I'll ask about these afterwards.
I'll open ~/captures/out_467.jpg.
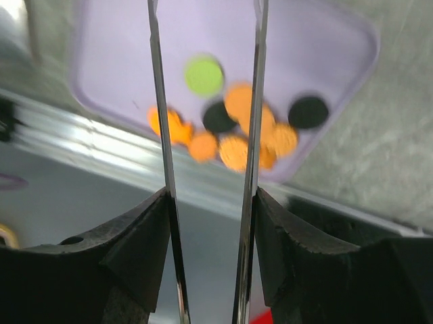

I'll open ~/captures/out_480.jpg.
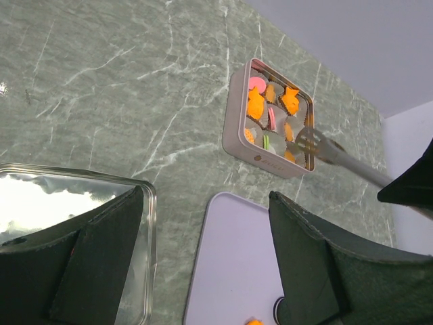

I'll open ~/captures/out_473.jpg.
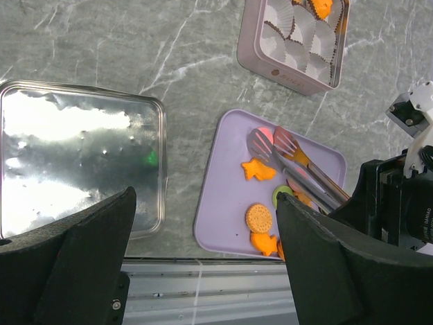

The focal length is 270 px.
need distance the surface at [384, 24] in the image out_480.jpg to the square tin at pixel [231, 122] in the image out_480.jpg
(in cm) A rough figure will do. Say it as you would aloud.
fifty centimetres

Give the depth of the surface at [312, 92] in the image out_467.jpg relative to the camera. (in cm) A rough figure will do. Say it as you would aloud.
thirty-one centimetres

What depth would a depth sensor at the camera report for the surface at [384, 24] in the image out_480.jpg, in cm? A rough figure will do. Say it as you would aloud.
sixty-four centimetres

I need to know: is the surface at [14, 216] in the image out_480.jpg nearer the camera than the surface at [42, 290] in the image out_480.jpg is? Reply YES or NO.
NO

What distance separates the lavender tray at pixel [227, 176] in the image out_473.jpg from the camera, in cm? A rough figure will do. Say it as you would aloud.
forty-two centimetres

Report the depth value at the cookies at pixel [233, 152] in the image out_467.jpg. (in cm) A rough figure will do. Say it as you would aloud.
thirty-four centimetres

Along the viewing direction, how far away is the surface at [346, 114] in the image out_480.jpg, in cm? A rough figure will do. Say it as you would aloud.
seventy-six centimetres

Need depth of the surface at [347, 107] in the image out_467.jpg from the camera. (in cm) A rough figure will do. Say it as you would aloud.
thirty-two centimetres

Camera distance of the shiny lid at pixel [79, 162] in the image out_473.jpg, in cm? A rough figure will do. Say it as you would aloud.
thirty-two centimetres

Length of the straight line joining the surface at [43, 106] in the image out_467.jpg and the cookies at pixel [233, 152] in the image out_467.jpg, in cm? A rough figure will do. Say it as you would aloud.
twenty-six centimetres

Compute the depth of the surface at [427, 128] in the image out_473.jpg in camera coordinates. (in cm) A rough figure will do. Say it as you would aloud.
twenty-three centimetres

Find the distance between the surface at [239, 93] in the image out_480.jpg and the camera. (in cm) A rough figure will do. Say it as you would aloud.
forty-seven centimetres

